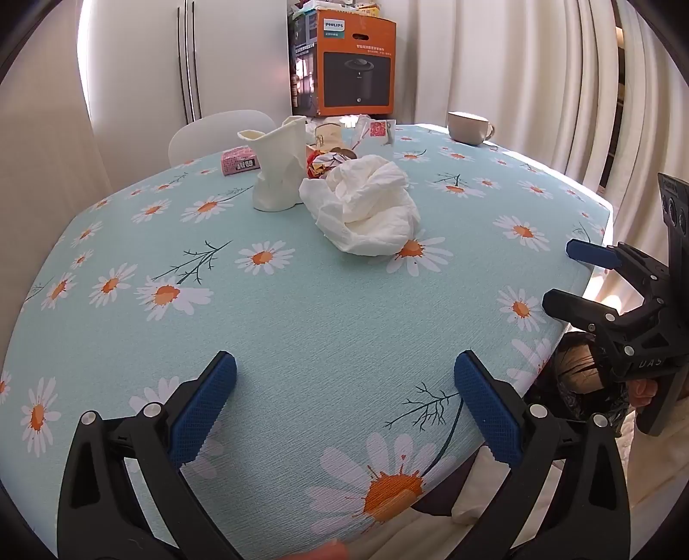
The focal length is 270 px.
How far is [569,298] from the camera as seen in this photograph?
117mm

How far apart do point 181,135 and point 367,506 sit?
989 millimetres

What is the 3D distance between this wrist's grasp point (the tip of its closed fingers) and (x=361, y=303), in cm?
2.9

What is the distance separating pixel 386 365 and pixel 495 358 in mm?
57

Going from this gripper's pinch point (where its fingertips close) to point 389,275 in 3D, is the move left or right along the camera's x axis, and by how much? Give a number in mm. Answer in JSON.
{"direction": "right", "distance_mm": 29}

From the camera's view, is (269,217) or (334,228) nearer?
(334,228)

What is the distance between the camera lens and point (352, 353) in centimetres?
12.3

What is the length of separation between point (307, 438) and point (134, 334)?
0.411ft

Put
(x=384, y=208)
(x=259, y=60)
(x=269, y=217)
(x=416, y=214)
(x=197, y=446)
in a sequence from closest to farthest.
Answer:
(x=197, y=446), (x=384, y=208), (x=416, y=214), (x=269, y=217), (x=259, y=60)

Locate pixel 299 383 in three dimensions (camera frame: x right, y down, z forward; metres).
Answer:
(-0.020, 0.046, 0.110)

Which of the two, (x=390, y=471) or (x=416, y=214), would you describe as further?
(x=416, y=214)

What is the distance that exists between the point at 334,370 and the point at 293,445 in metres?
0.04

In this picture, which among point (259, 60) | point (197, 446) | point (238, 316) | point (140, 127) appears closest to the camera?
point (197, 446)

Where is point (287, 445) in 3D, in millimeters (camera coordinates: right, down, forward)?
(-22, 65, 88)

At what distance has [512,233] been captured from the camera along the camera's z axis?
0.684 feet

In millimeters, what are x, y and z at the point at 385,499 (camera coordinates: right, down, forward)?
(15, 80, 71)

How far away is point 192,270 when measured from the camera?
0.17 m

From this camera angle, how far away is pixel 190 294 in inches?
6.01

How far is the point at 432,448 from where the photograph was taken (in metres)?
0.09

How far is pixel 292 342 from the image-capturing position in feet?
0.42

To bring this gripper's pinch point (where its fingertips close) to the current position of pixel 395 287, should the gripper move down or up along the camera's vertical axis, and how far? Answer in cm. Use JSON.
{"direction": "up", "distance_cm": 3.1}

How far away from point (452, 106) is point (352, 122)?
17.96 inches

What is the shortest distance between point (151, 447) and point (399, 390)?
9.8 cm

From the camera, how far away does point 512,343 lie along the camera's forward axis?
12.1 centimetres

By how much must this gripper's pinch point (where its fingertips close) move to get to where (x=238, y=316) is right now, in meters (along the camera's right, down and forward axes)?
(-0.058, -0.015, 0.010)

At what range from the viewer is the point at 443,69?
32.58 inches

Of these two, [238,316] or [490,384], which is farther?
[238,316]
